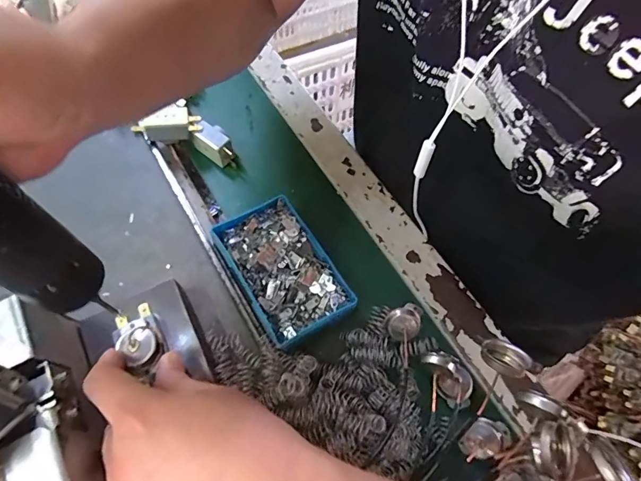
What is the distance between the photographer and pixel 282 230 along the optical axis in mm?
350

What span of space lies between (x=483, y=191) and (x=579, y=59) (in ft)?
0.478

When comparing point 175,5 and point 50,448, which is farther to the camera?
point 175,5

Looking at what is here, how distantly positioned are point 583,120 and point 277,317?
23.3 centimetres

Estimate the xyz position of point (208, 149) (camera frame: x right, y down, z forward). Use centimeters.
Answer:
(-10.5, -8.5, 39.2)

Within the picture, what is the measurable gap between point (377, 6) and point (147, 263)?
25.7cm

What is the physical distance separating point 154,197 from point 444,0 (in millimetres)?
253

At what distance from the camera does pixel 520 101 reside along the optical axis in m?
0.233

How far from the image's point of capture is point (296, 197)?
392mm

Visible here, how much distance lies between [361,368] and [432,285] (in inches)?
3.70

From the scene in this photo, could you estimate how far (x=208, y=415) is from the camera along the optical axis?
18.6 centimetres

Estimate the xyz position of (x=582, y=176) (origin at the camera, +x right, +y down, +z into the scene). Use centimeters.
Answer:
(14.1, -3.4, 22.5)

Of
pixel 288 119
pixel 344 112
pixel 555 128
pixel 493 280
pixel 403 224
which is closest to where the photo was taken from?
pixel 555 128

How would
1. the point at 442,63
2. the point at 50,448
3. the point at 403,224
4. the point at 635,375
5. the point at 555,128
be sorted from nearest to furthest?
the point at 50,448, the point at 555,128, the point at 442,63, the point at 403,224, the point at 635,375

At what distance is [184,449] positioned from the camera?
17.3cm

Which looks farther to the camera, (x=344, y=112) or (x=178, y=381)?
(x=344, y=112)

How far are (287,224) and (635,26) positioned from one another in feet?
0.821

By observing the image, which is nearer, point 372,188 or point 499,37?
point 499,37

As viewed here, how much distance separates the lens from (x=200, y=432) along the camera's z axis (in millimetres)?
178

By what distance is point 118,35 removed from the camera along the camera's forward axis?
0.610 feet

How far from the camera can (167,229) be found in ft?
1.096

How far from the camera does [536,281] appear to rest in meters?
0.297

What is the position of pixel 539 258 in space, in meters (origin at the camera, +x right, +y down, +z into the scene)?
(0.156, 0.013, 0.299)
